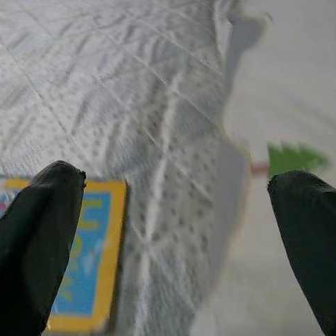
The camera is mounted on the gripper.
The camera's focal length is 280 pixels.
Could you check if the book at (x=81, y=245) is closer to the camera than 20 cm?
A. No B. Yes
A
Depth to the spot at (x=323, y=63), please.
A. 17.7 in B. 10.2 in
B
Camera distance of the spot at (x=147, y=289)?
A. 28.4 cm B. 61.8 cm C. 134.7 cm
A
